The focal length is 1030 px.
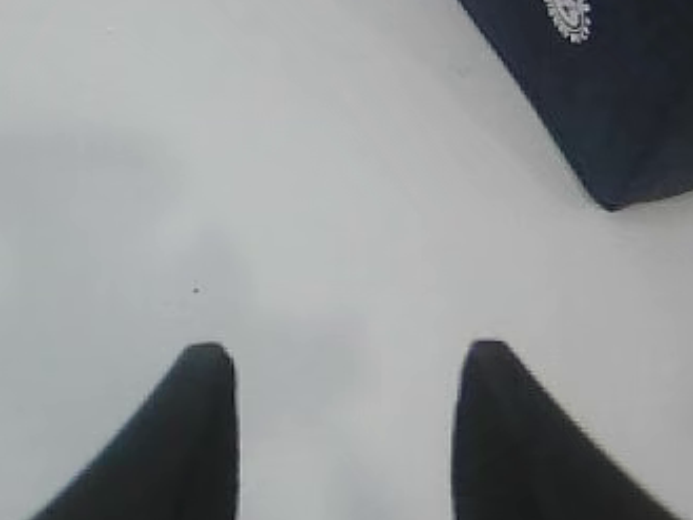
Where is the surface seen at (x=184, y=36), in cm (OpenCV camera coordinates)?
(-6.4, -8.8, 40.4)

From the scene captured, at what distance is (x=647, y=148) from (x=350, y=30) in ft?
0.44

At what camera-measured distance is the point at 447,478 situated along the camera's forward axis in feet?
1.00

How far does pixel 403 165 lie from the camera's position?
0.38 metres

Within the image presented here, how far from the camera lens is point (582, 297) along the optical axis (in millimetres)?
348

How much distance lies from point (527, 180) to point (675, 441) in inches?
4.12

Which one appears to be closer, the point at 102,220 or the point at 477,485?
the point at 477,485

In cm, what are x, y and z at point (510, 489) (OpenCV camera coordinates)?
(1.4, 2.0, 9.5)

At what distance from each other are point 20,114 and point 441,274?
16.2 cm

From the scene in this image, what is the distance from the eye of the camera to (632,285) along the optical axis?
354mm

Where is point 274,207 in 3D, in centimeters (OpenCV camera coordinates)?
(-2.5, -1.8, 35.7)

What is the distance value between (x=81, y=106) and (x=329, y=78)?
0.310 ft

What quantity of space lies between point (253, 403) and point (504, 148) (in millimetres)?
140

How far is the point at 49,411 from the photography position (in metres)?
0.30

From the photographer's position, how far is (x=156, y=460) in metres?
0.09

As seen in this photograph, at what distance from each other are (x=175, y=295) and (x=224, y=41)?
0.400ft

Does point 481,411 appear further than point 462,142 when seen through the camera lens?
No

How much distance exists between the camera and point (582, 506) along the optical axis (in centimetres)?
8.7

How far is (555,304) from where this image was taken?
345 millimetres

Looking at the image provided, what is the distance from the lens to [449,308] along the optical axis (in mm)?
340
